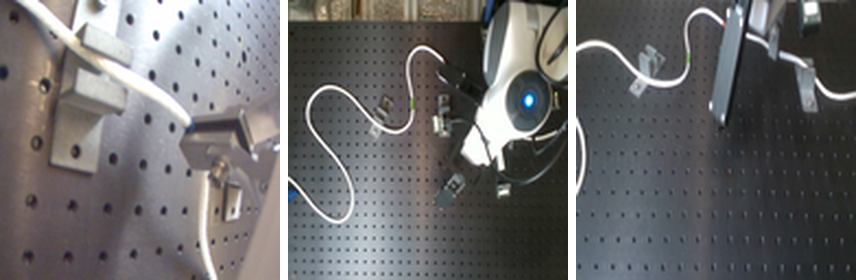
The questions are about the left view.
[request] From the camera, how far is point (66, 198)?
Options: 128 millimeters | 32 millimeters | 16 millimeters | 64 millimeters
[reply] 128 millimeters
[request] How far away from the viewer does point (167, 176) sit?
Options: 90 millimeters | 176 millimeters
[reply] 176 millimeters
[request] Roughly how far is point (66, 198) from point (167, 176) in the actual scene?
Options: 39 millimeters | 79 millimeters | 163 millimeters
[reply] 79 millimeters
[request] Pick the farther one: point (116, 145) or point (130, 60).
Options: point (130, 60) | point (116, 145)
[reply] point (116, 145)
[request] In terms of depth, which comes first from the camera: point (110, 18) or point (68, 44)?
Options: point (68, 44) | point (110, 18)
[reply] point (68, 44)
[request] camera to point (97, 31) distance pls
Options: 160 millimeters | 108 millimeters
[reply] 108 millimeters
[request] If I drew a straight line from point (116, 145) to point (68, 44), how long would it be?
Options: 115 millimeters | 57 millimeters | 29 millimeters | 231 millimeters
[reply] 57 millimeters
